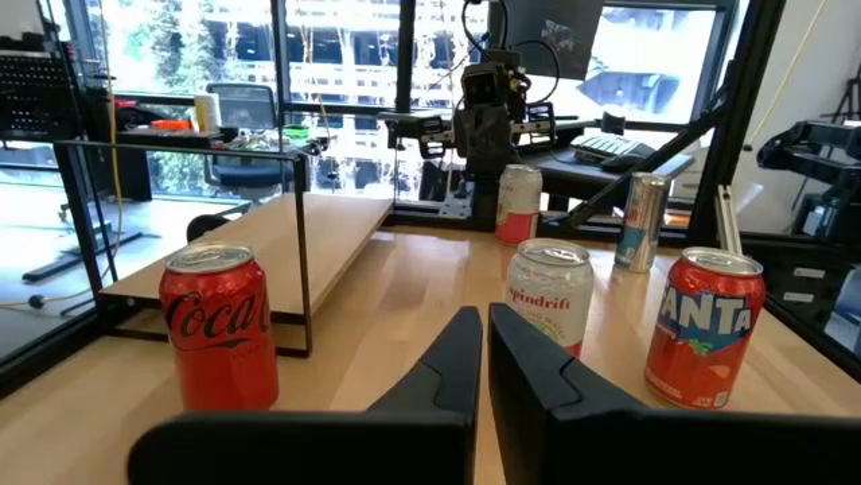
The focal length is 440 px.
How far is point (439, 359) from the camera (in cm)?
7.4
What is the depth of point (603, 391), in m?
0.063
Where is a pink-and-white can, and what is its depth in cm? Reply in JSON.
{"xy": [552, 278], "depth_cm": 31.2}
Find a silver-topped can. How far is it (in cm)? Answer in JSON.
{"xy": [650, 183], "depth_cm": 58.9}
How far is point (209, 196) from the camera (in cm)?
356.6
